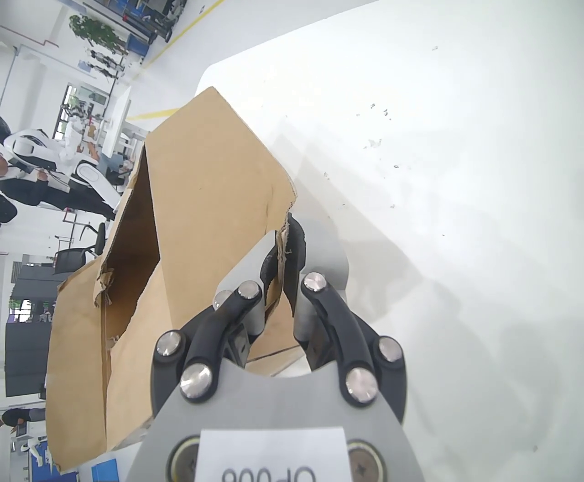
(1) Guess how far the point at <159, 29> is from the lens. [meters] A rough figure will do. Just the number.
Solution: 3.72
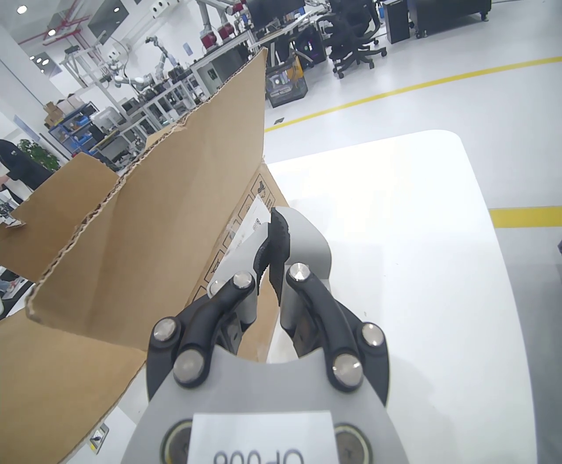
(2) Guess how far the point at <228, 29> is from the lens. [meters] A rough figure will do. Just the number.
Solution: 2.86
